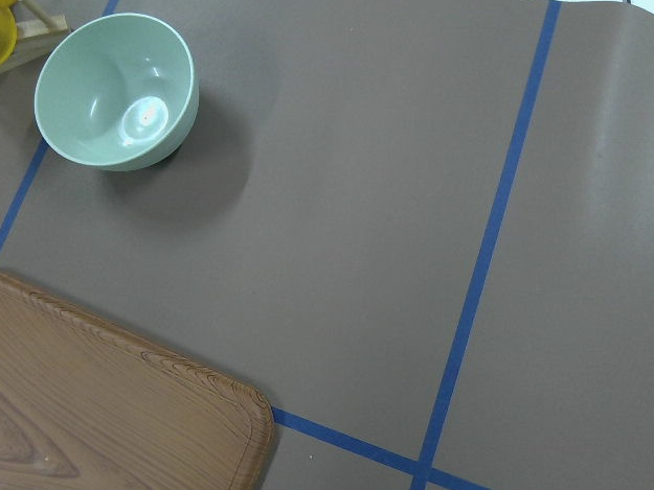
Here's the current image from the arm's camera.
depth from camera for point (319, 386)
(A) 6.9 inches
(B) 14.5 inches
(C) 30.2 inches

(B)

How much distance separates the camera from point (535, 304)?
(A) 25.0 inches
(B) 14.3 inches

(B)

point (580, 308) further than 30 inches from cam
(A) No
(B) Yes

(A)

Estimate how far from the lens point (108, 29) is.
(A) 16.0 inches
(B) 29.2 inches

(A)

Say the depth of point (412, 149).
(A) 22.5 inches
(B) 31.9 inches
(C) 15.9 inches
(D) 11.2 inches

(C)

